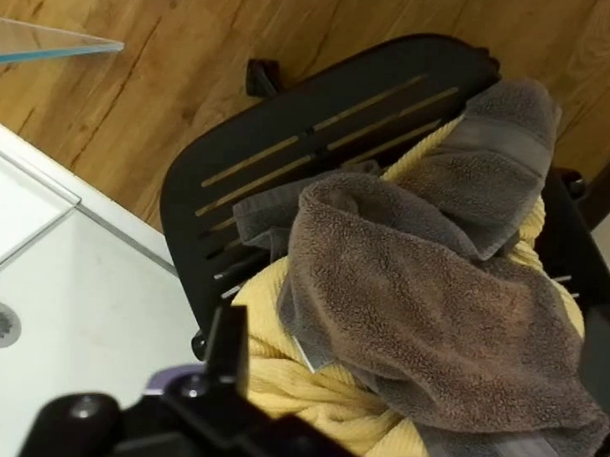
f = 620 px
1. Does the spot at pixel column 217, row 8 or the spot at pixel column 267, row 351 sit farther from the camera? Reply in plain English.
The spot at pixel column 217, row 8 is the farther one.
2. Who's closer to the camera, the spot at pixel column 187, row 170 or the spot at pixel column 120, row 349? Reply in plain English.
The spot at pixel column 187, row 170 is nearer.
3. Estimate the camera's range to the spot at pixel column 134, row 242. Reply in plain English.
I'd say 1.209 metres.
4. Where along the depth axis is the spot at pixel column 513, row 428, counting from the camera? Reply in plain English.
I'd say 0.532 metres.
